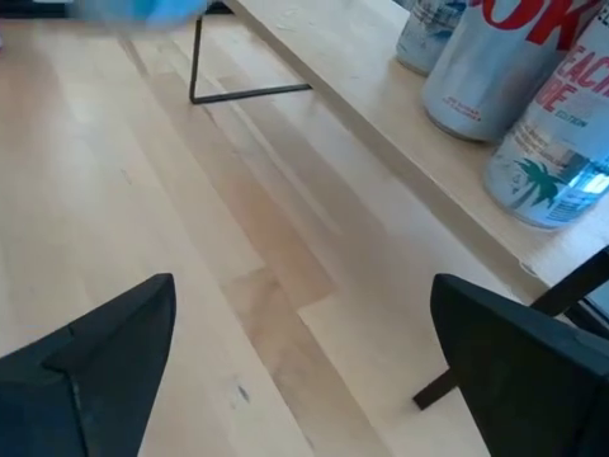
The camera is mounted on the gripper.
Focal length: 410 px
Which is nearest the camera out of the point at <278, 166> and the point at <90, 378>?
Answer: point at <90, 378>
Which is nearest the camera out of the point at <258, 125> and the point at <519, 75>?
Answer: point at <519, 75>
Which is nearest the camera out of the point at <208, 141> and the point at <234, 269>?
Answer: point at <234, 269>
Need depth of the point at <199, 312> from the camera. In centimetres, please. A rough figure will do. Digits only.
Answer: 31
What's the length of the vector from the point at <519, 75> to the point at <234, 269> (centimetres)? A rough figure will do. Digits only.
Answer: 24
